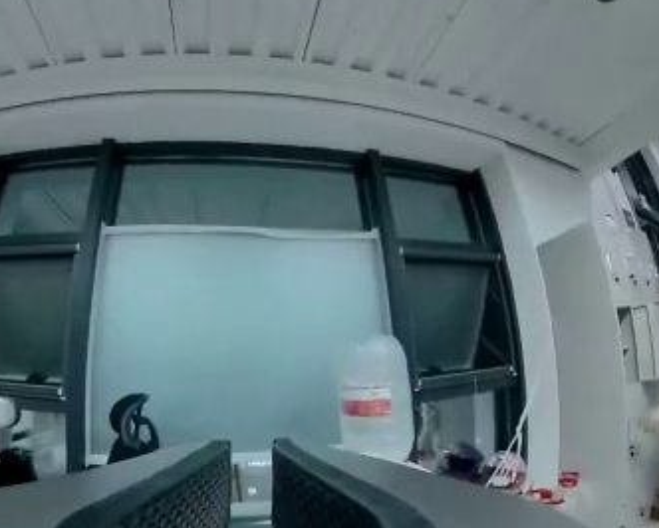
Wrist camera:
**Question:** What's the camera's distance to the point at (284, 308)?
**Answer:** The camera is 1.572 m from the point at (284, 308).

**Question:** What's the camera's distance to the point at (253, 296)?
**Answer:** The camera is 1.536 m from the point at (253, 296).

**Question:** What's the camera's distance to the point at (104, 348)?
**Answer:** The camera is 1.184 m from the point at (104, 348).

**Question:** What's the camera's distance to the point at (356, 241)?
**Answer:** The camera is 1.855 m from the point at (356, 241).

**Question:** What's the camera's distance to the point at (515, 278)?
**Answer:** The camera is 1.983 m from the point at (515, 278).

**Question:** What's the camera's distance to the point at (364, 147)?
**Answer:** The camera is 2.016 m from the point at (364, 147).

